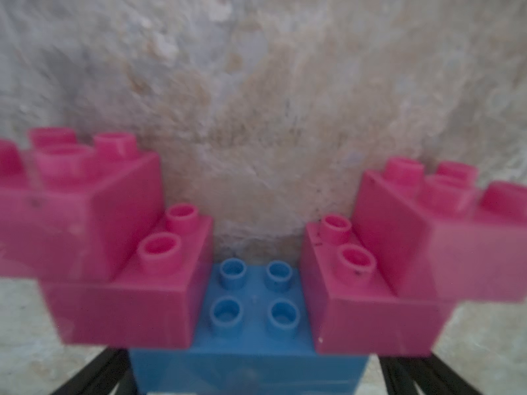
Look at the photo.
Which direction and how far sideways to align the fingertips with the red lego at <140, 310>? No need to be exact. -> left: 3 centimeters
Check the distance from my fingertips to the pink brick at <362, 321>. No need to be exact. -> approx. 5 centimeters
